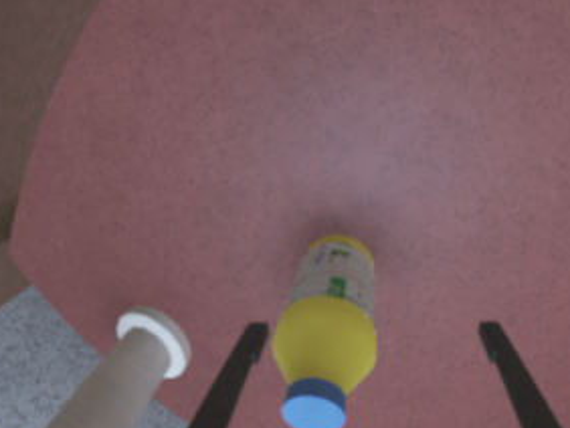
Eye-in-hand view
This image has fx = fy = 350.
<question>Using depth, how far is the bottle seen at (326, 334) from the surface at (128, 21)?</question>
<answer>30.7 centimeters.</answer>
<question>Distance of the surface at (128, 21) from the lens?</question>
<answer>27.4 centimeters.</answer>
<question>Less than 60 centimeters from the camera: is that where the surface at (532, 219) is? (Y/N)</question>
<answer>Y.</answer>
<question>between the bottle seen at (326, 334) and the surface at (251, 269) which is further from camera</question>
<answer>The surface at (251, 269).</answer>
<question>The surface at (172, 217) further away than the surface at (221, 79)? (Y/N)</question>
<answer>Y.</answer>
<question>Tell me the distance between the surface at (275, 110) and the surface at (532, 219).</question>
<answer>23.4 centimeters.</answer>
